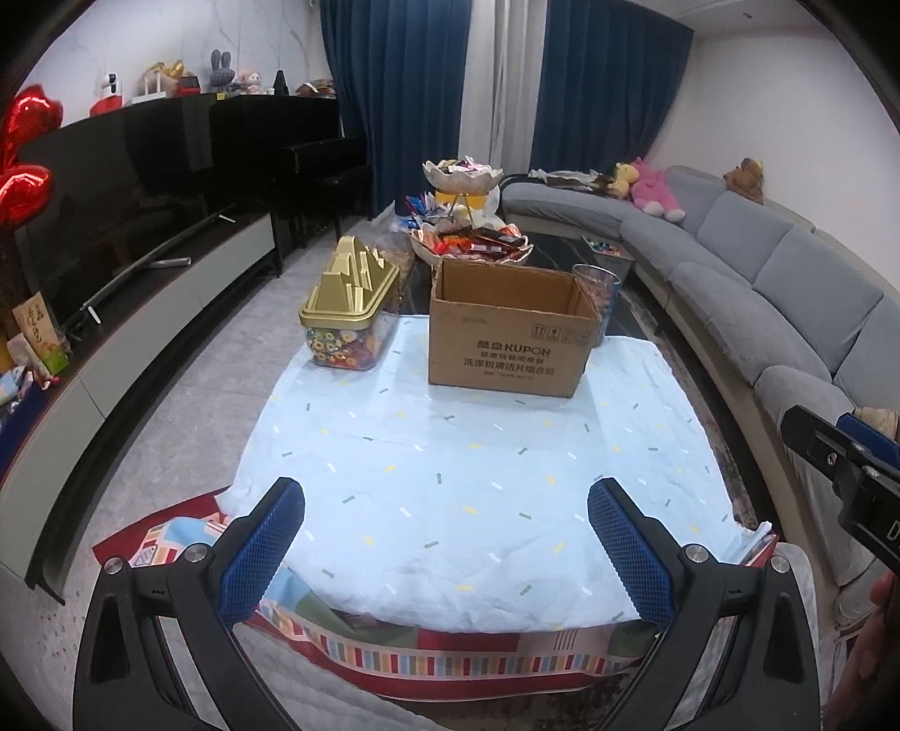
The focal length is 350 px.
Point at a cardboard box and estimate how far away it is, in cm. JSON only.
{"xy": [504, 328], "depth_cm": 45.0}
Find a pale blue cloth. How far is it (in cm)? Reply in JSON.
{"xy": [448, 514], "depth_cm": 37.4}
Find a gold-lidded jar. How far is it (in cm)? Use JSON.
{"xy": [348, 326], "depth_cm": 49.1}
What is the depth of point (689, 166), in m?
1.970
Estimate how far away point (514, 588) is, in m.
0.308
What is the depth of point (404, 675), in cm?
30.1
